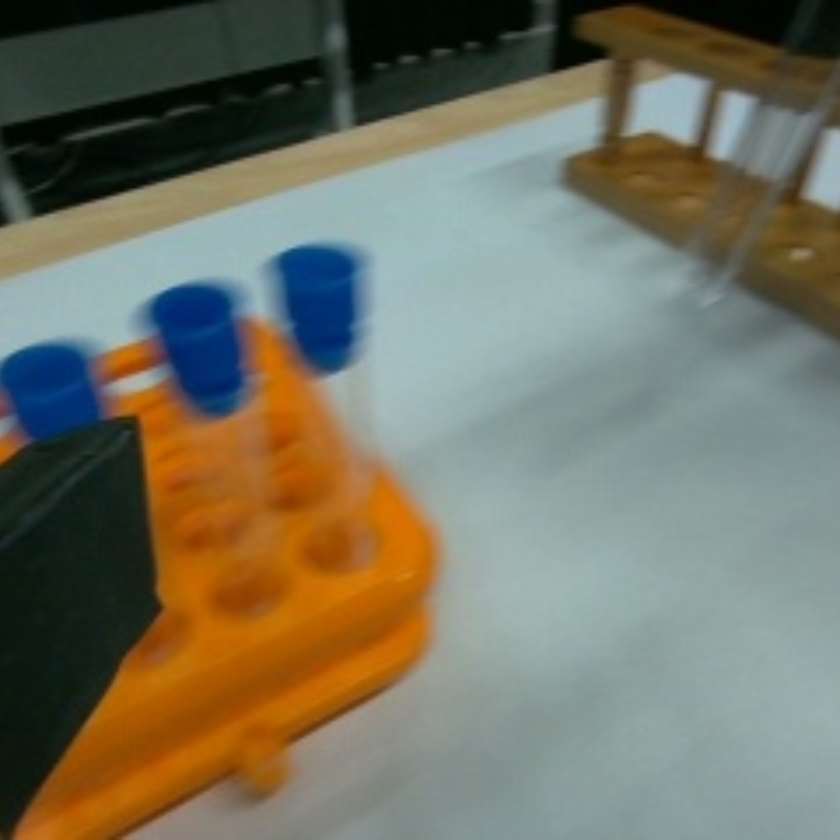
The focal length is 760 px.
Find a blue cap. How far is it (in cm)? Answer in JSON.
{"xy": [194, 309], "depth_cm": 12.4}
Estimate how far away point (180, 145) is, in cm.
195.7
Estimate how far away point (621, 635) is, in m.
0.21
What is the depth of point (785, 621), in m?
0.21
